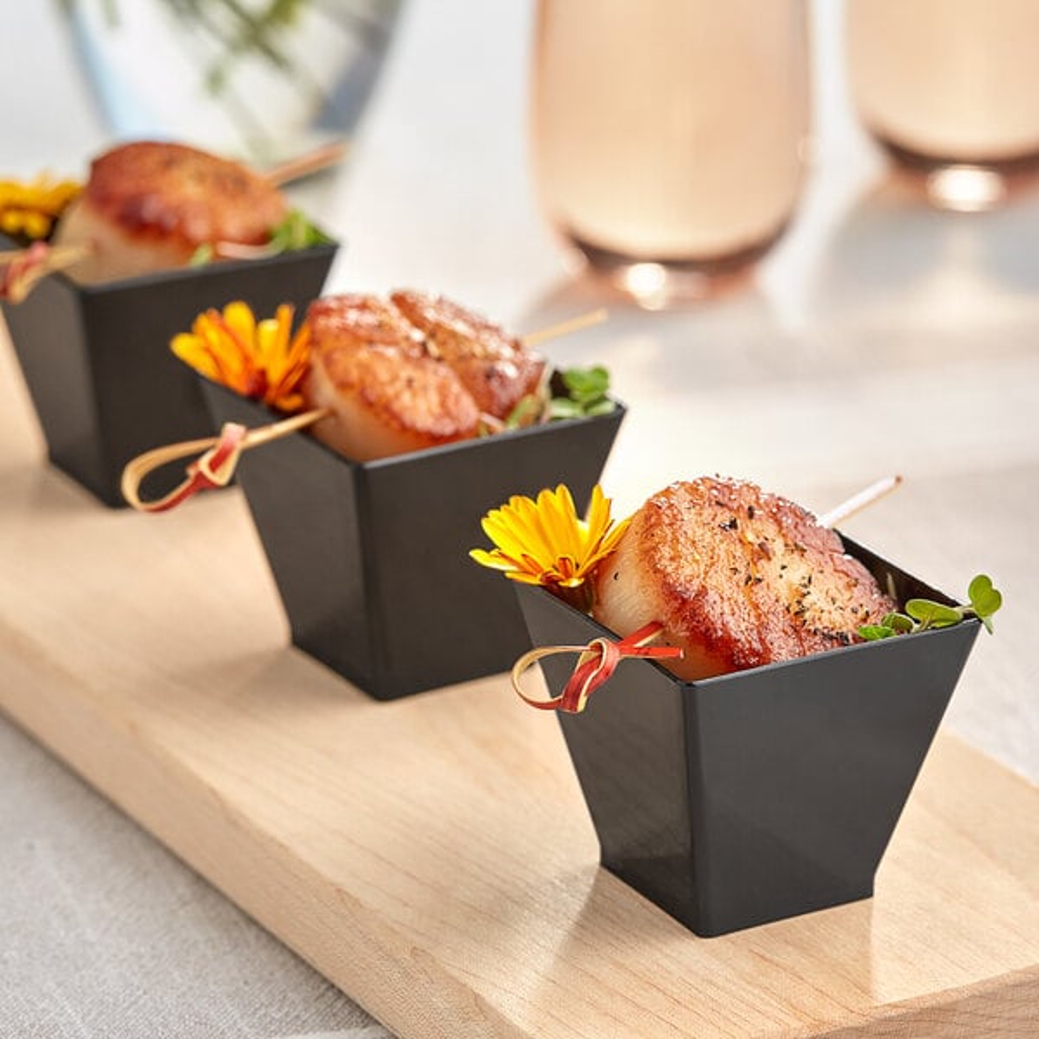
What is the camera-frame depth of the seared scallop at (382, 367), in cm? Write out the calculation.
Edges: (306, 396), (473, 397)
Real size parallel to the image plane ≈ 2.9 cm
Size in pixels = √((473 − 306)² + (397 − 396)²) = 167 px
Focal length ≈ 4360 px
Distance from the camera = focal length × real size ÷ size in pixels = 4360 × 2.9 ÷ 167 = 75.7 cm
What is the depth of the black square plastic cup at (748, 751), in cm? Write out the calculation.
Edges: (527, 626), (982, 629)
Real size parallel to the image plane ≈ 7.1 cm
Size in pixels = √((982 − 527)² + (629 − 626)²) = 455 px
Distance from the camera = focal length × real size ÷ size in pixels = 4360 × 7.1 ÷ 455 = 68.0 cm
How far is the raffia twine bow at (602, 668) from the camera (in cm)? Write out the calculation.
Edges: (513, 690), (683, 653)
Real size parallel to the image plane ≈ 2.7 cm
Size in pixels = √((683 − 513)² + (690 − 653)²) = 174 px
Distance from the camera = focal length × real size ÷ size in pixels = 4360 × 2.7 ÷ 174 = 67.7 cm
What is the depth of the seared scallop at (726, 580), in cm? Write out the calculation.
Edges: (593, 604), (894, 604)
Real size parallel to the image plane ≈ 4.7 cm
Size in pixels = 894 − 593 = 301 px
Distance from the camera = focal length × real size ÷ size in pixels = 4360 × 4.7 ÷ 301 = 68.1 cm
